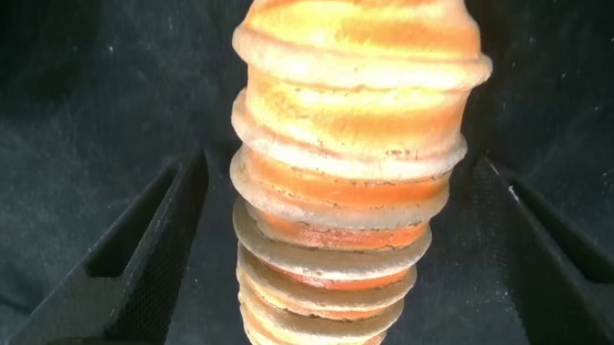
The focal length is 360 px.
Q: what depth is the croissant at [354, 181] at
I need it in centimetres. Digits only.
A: 8.3
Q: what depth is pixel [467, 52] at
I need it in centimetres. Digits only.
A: 7.6
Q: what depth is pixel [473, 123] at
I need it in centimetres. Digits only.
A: 11.3
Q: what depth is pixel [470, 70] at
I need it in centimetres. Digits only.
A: 7.5
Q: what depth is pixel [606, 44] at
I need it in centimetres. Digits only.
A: 9.6
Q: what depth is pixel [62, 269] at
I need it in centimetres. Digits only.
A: 17.7
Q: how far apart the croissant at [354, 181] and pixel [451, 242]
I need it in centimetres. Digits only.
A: 7.1
